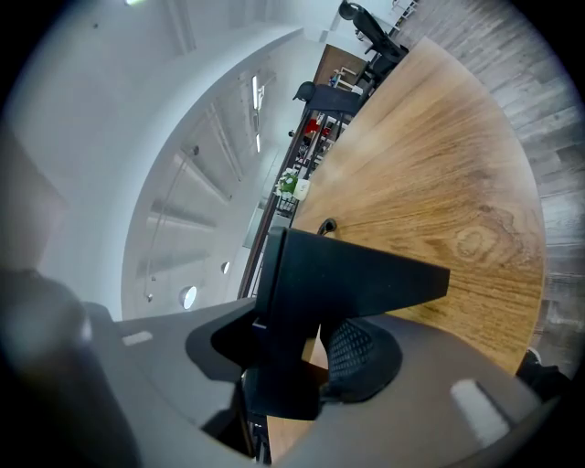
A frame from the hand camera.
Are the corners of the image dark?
Yes, the wide-angle lens leaves the corners of the image black.
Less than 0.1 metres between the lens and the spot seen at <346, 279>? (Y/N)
Y.
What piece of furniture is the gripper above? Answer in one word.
Table
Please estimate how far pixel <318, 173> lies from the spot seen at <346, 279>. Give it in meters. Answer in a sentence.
A straight line from pixel <318, 173> to the spot seen at <346, 279> would be 0.688 metres long.
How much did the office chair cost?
Can't tell from the photo.
